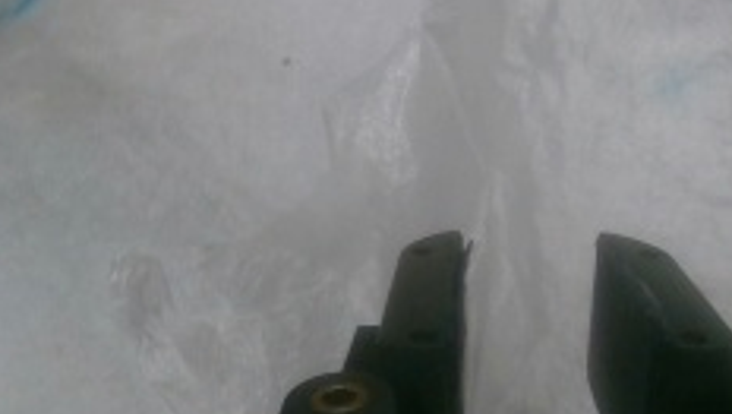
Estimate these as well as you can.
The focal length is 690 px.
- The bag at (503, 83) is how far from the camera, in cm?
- 16.9 centimeters
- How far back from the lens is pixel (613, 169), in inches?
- 5.7 inches
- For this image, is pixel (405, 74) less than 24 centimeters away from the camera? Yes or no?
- Yes
